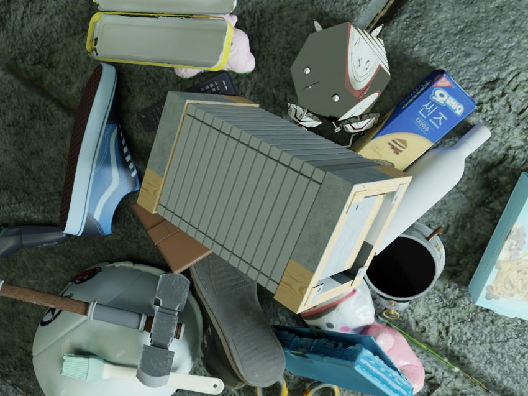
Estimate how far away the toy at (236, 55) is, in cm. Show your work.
Edges: (173, 67), (255, 67)
Real span ≈ 10.1 cm
Span in the image = 255 - 173 = 82 px
Focal length ≈ 570 px
Distance from the camera = focal length * real span / span in the image = 570 * 10.1 / 82 = 70.2 cm
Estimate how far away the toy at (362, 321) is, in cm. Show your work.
Edges: (304, 311), (422, 387)
Real span ≈ 18.8 cm
Span in the image = sqrt((422 - 304)^2 + (387 - 311)^2) = 140 px
Distance from the camera = focal length * real span / span in the image = 570 * 18.8 / 140 = 76.5 cm
